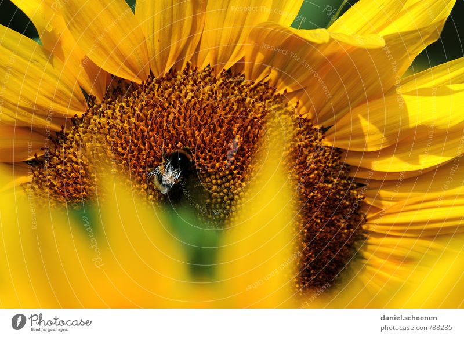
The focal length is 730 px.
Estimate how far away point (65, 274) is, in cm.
21.6
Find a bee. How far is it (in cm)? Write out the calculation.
Location: (171, 170)
Endpoints: (155, 185), (190, 153)
Size in the image = √((190 − 155)² + (185 − 153)²) = 47 px
Real size ≈ 1.4 cm
Depth = focal length × real size / size in the image = 730 × 1.4 / 47 = 21.7 cm
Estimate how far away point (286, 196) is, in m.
0.236
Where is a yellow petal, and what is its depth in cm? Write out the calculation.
Location: (261, 242)
Endpoints: (252, 307), (272, 135)
Size in the image = √((272 − 252)² + (307 − 135)²) = 173 px
Real size ≈ 5.3 cm
Depth = focal length × real size / size in the image = 730 × 5.3 / 173 = 22.4 cm
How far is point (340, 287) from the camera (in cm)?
25.3
